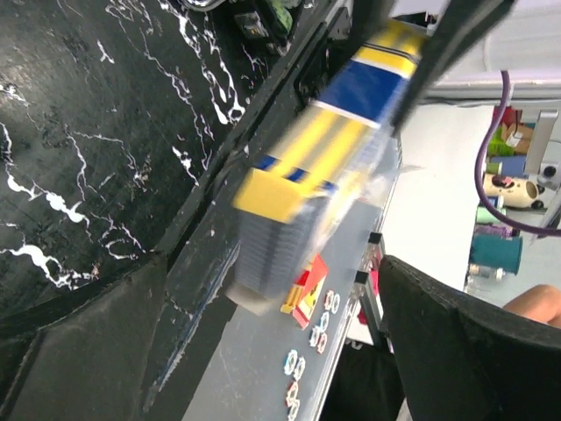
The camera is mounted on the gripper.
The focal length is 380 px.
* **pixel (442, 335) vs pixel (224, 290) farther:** Pixel (224, 290)
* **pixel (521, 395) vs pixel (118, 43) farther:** Pixel (118, 43)
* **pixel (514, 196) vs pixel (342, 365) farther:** Pixel (514, 196)
